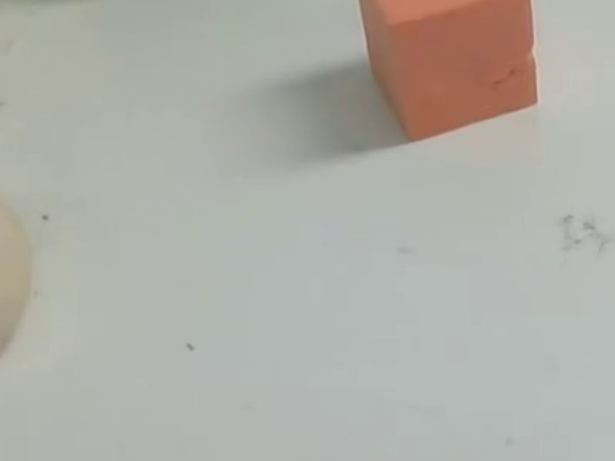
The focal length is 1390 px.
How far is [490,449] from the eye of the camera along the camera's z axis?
0.271 meters

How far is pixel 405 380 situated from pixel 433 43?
8.5 cm

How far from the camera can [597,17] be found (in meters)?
0.367

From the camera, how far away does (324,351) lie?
0.297m

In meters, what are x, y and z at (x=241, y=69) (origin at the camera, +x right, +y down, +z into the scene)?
(-0.017, -0.043, 0.375)

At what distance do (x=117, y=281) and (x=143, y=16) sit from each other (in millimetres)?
106

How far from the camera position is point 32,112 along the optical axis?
37.6 centimetres

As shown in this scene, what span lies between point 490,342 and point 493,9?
82 mm

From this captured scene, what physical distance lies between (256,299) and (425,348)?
0.042 metres

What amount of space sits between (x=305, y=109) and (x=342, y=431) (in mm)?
106

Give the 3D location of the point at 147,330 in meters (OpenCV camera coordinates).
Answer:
(-0.035, 0.022, 0.311)

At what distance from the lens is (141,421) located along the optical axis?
292 mm

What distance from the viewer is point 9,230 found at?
307 millimetres

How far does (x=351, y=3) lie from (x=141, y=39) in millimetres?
59

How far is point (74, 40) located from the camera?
0.397 m

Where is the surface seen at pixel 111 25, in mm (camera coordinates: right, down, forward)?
(-55, -58, 400)

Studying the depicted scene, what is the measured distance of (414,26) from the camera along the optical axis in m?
0.321

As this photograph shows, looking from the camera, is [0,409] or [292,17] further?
[292,17]

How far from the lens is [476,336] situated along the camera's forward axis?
0.293 meters
